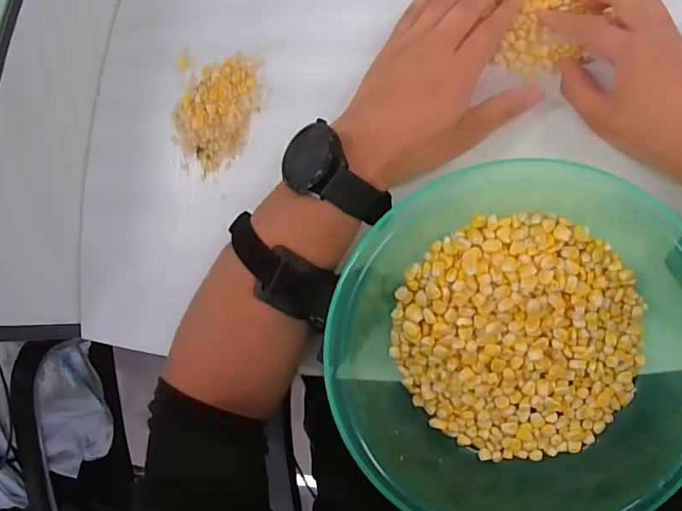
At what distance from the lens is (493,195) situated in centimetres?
31.5

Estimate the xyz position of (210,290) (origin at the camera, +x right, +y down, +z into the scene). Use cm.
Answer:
(-9.0, 2.6, 34.8)

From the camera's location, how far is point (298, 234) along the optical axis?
33.1 cm

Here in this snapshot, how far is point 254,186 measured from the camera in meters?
0.413

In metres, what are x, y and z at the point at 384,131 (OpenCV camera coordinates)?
(0.027, -0.077, 0.320)

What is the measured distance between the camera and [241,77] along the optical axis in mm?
410

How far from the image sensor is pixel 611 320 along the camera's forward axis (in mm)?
308

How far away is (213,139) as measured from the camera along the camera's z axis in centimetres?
41.1

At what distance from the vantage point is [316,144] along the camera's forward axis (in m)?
0.315

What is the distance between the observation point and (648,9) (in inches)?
10.56

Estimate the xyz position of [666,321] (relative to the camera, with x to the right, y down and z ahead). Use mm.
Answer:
(219, 54, 307)

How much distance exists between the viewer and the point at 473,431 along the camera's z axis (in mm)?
341
